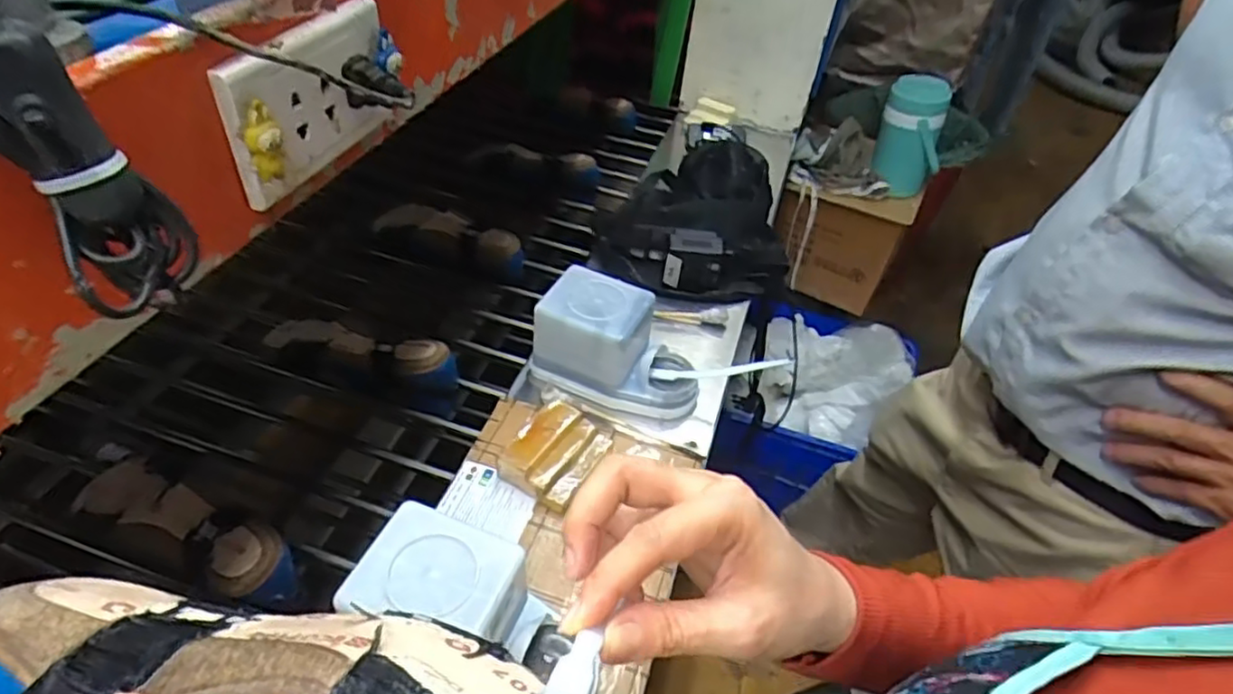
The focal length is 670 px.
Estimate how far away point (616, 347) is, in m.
0.718
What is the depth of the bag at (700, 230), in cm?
102.8
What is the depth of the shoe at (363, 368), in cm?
80.3
